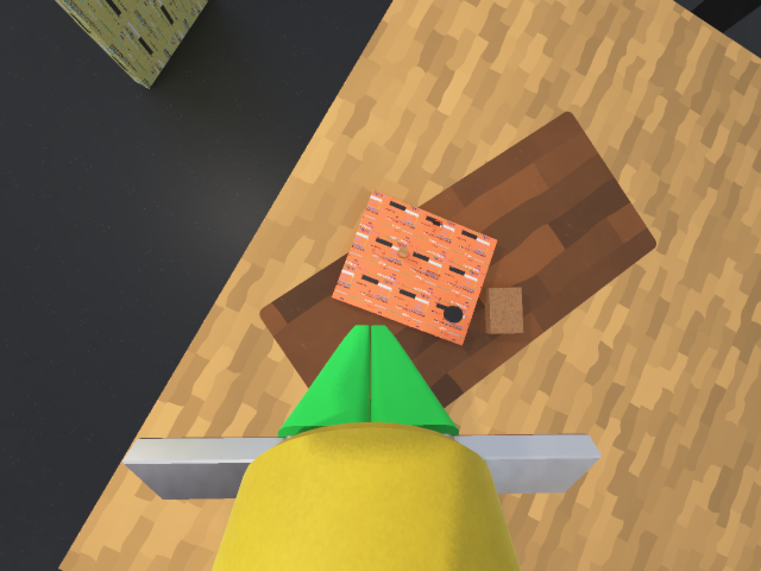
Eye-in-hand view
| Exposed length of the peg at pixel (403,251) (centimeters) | 1.7 |
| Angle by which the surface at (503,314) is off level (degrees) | 0 |
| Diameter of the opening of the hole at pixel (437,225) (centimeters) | 1.9 |
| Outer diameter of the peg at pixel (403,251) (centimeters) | 1.6 |
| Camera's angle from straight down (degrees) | 7 |
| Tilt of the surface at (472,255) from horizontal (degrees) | 0 |
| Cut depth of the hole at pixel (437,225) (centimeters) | 0.6 |
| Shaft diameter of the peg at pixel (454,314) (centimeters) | 2.6 |
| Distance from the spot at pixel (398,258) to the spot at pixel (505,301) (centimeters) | 18.6 |
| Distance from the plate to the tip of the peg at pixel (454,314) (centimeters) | 1.5 |
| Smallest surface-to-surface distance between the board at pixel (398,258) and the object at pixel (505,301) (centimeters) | 1.0 |
